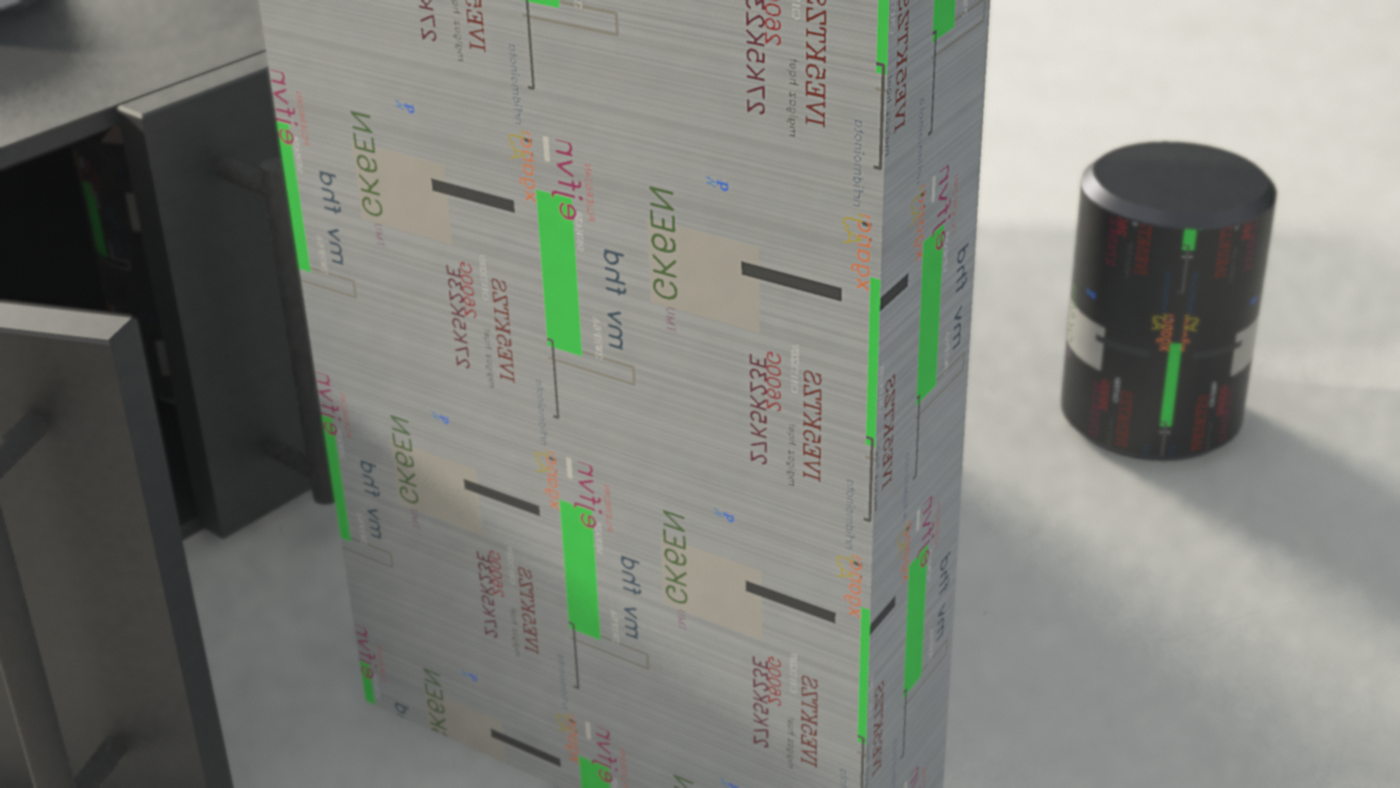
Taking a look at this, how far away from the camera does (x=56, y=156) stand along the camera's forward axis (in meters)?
0.962

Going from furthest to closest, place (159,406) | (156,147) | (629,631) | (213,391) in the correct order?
(159,406), (213,391), (156,147), (629,631)

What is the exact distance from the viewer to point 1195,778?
1.934 feet

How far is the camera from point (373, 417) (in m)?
0.557

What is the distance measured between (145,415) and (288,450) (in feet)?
0.640

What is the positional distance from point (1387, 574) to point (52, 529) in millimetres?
460

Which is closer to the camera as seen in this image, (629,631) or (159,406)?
(629,631)

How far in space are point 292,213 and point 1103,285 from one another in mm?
327

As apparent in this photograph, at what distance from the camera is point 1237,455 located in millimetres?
746

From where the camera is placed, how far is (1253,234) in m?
0.694

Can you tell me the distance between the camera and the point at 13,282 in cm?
88.3

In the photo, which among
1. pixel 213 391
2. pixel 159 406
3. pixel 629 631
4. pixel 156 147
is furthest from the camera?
pixel 159 406

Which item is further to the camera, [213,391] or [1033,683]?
[213,391]

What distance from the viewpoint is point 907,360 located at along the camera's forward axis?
45.8 centimetres

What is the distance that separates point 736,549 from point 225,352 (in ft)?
0.862

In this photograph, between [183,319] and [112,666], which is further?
[183,319]

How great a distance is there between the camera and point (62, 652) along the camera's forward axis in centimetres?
55.4

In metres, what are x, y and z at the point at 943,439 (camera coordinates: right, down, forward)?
(0.065, 0.012, 0.495)

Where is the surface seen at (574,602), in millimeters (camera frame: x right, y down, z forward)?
(-37, 61, 545)

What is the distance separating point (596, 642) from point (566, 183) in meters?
0.149

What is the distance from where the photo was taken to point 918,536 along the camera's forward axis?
49.8cm

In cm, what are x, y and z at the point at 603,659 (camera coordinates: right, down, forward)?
(-2.9, 7.9, 55.0)

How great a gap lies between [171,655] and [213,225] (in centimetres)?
17.7
